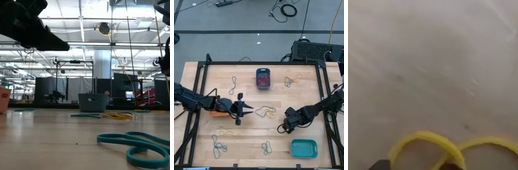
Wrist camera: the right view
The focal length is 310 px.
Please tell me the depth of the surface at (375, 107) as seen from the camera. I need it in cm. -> around 10.1 cm
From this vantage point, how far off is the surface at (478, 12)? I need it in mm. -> around 100 mm
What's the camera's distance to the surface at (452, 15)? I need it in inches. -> around 3.9 in
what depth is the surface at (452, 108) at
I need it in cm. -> around 10.2 cm
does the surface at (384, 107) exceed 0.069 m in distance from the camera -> yes
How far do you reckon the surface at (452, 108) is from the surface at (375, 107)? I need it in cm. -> around 2.5 cm
